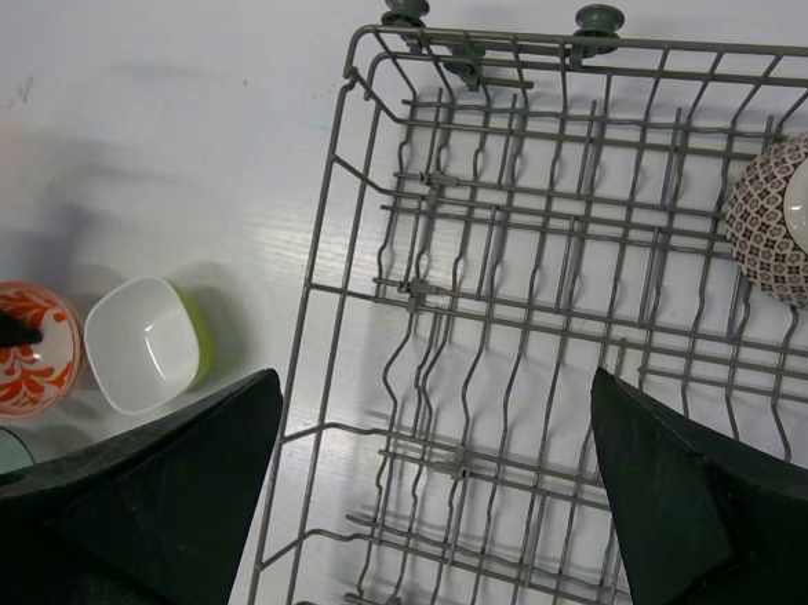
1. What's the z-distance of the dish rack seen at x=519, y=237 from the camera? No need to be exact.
roughly 41 centimetres
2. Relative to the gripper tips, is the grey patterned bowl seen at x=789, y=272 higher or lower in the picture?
higher
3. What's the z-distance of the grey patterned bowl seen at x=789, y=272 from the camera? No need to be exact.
roughly 33 centimetres
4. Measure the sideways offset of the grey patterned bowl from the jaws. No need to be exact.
21 centimetres right
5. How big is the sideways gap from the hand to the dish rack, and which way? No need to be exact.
5 centimetres right
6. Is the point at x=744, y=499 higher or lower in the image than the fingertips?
lower
